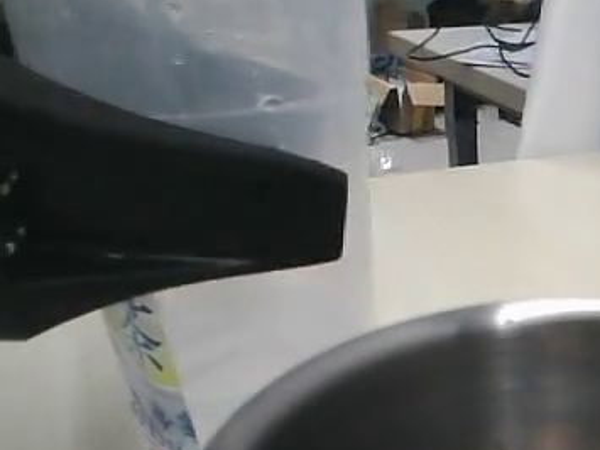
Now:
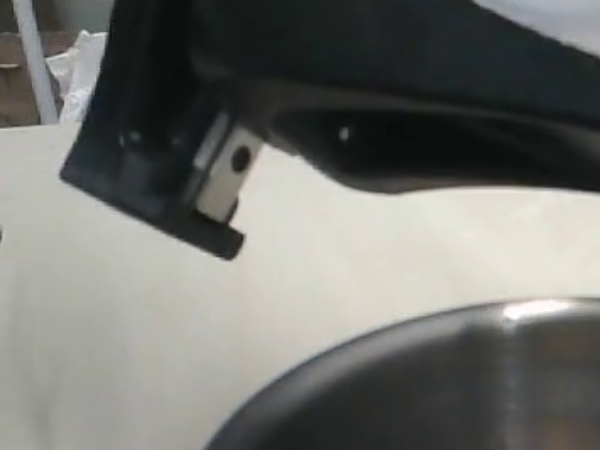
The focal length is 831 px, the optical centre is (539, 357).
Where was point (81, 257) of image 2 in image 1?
out of view
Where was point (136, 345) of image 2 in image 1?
out of view
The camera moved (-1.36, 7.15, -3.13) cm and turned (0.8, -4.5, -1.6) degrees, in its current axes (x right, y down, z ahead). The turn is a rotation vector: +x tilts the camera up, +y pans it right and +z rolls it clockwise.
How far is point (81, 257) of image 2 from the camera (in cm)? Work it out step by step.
Same point in image 1: out of view, so can't triangulate
Estimated depth ~ 32.3 cm
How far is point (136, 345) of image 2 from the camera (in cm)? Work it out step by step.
Same point in image 1: out of view, so can't triangulate
Estimated depth ~ 26.4 cm
